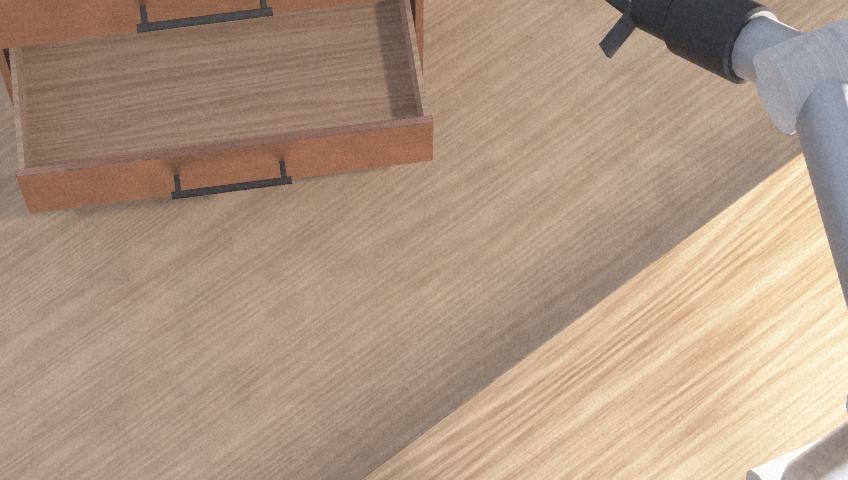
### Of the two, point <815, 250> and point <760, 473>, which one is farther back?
Looks like point <815, 250>.

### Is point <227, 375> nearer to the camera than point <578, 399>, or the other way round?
Point <578, 399> is closer.

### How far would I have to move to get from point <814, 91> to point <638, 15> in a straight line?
Best guess: 0.21 m.

